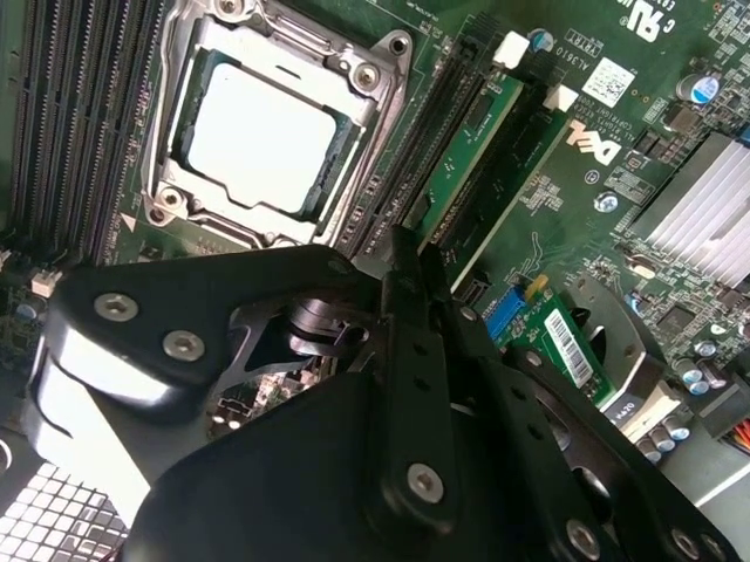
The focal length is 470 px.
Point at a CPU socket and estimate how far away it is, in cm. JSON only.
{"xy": [277, 111], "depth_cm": 15.2}
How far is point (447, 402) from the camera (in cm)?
8.4
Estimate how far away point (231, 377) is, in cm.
9.7
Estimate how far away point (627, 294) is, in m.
0.189
